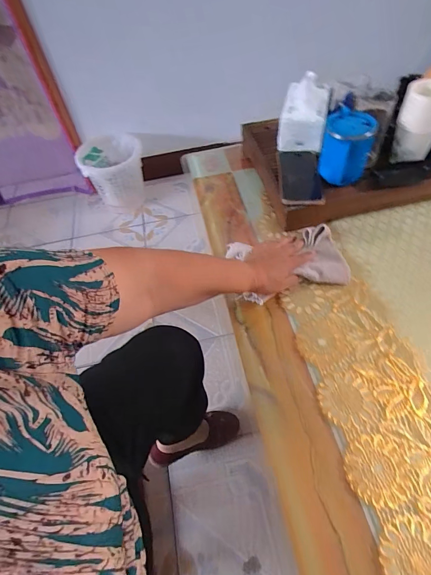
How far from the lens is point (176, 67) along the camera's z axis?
95.9 centimetres

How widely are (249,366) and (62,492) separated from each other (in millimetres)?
316

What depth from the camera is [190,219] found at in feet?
4.558

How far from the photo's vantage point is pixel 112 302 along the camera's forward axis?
32.7cm

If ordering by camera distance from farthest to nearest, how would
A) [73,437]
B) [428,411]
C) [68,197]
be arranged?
[68,197], [428,411], [73,437]

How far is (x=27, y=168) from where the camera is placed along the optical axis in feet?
4.776

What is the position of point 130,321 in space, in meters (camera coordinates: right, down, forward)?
(-0.098, 0.039, 0.377)

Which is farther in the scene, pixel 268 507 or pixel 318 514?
pixel 268 507

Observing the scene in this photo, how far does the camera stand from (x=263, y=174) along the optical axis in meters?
0.729

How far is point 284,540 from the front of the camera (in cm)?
73.0

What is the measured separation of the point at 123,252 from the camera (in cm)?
36.9

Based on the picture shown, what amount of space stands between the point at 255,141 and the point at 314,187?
0.583 ft

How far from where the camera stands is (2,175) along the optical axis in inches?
58.21

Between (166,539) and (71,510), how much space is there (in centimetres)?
63.5

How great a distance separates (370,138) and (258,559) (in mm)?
876

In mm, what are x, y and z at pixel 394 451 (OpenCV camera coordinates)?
(226, 206, 414)

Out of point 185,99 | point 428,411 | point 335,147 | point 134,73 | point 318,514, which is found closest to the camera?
point 318,514

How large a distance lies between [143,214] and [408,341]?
1.171 m

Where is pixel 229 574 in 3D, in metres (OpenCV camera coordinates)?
(0.031, 0.616, 0.706)

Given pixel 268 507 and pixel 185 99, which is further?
pixel 185 99

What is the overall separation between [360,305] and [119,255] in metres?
0.400

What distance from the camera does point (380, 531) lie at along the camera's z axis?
1.205 feet

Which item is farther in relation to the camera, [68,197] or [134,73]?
[68,197]
